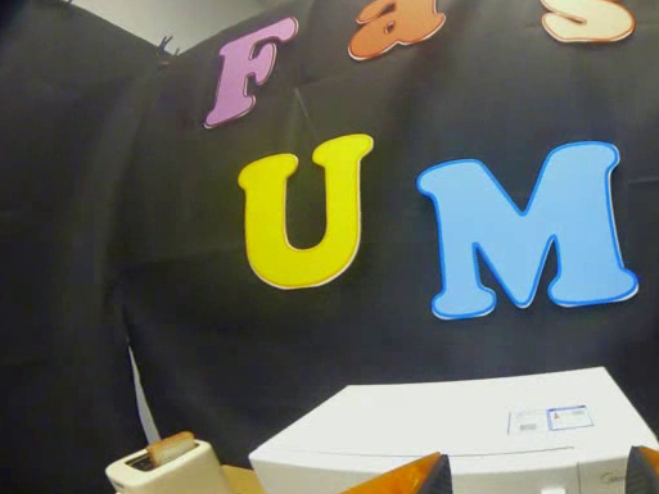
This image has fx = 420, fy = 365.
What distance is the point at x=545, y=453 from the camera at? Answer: 10.7in
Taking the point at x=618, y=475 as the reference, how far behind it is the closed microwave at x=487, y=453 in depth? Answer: 3.1in
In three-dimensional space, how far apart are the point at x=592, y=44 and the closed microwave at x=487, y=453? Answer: 30.5in
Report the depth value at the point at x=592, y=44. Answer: 23.0in
